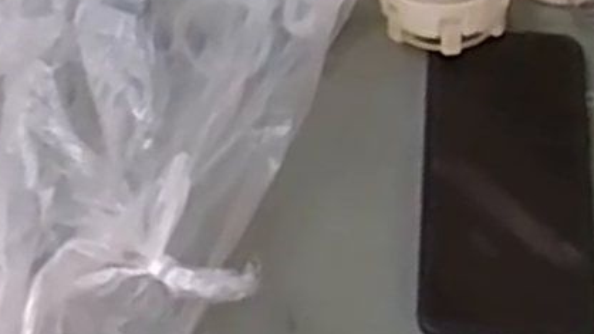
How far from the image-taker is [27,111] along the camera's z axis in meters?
0.433

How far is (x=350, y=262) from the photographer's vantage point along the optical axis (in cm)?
48.7

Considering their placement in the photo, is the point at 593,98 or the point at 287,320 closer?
the point at 287,320

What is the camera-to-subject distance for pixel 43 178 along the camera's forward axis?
1.381ft

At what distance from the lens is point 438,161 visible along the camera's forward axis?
502 mm

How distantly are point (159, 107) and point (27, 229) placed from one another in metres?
0.069

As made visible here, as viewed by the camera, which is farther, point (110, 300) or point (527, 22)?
point (527, 22)

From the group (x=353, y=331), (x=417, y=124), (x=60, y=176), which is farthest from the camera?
(x=417, y=124)

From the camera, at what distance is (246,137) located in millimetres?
457

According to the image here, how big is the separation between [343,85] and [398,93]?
28 millimetres

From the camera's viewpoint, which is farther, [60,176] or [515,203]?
[515,203]

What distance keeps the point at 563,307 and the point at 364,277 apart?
8.8 centimetres

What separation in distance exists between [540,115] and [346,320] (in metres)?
0.138

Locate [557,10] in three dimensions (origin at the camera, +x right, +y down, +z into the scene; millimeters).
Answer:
(136, -82, 554)

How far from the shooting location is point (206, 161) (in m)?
0.454

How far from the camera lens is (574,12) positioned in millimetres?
553

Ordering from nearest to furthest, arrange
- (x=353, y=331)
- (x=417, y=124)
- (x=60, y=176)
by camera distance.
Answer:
(x=60, y=176) → (x=353, y=331) → (x=417, y=124)

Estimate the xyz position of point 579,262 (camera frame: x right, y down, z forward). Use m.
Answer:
(0.125, 0.042, 0.473)

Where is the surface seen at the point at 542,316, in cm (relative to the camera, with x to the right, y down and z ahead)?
(10.6, 6.5, 46.6)

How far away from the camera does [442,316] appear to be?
0.471 meters

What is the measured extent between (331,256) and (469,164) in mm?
78

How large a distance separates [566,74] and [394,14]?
9.1 centimetres

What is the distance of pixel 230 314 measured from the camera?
1.542 feet
